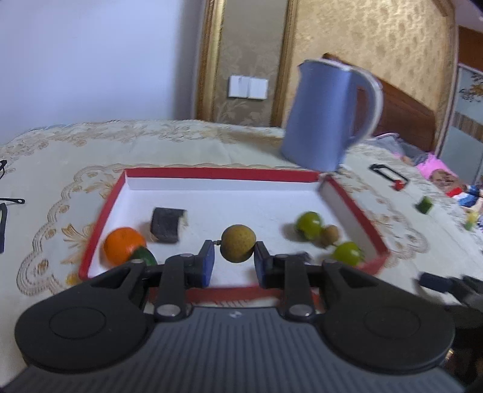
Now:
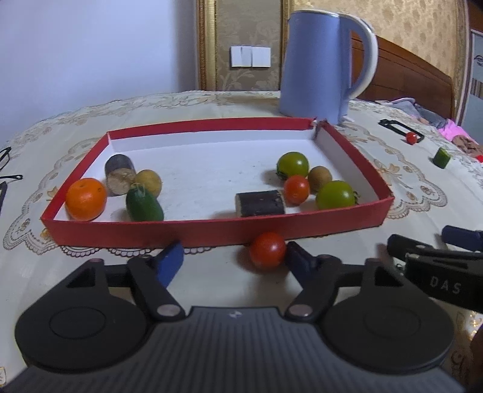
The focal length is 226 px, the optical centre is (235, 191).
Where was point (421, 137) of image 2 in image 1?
[406, 181]
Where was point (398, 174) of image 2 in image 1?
[388, 224]
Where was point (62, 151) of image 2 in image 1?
[65, 176]
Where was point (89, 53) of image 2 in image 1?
[88, 64]
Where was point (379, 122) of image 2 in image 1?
[369, 167]
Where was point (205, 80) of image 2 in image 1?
[201, 107]
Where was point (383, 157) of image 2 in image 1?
[375, 207]
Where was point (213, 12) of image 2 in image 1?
[217, 39]
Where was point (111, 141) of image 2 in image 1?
[127, 179]
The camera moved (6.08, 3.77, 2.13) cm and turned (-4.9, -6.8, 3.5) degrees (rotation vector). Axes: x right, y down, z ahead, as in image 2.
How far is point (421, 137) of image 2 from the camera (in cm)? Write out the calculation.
Same point in image 1: (406, 181)
Lens distortion: too large to triangulate
Depth ≈ 40.0 cm
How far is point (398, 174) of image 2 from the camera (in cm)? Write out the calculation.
Same point in image 1: (388, 224)
Lens distortion: too large to triangulate
Depth ≈ 26.3 cm
